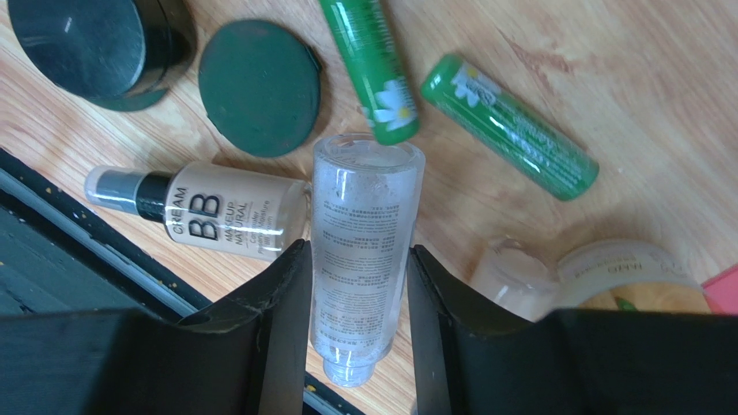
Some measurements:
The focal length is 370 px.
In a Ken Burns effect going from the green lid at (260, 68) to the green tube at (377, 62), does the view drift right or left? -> right
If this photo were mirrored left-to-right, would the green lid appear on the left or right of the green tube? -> right
